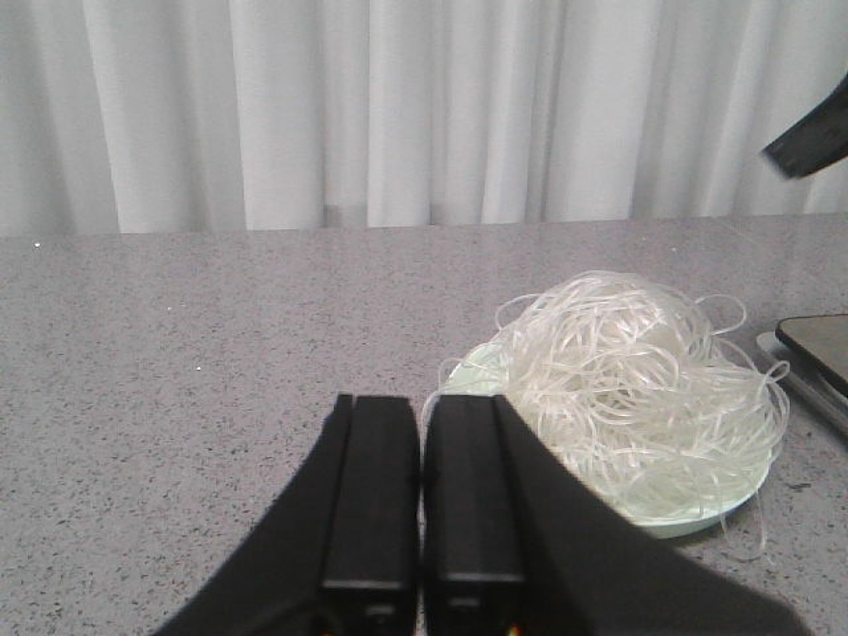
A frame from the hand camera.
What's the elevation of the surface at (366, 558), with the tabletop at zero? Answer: approx. 0.188 meters
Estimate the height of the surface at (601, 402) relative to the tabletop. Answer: approx. 0.049 meters
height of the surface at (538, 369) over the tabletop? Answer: approx. 0.058 meters
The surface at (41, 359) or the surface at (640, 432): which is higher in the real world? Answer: the surface at (640, 432)
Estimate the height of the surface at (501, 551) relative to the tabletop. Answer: approx. 0.186 meters
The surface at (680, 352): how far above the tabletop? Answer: approx. 0.071 meters
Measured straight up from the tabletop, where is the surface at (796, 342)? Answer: approx. 0.036 meters
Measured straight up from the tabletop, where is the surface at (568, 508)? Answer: approx. 0.191 meters
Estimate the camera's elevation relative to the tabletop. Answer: approx. 0.248 meters
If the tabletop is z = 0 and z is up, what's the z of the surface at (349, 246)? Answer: approx. 0.000 meters
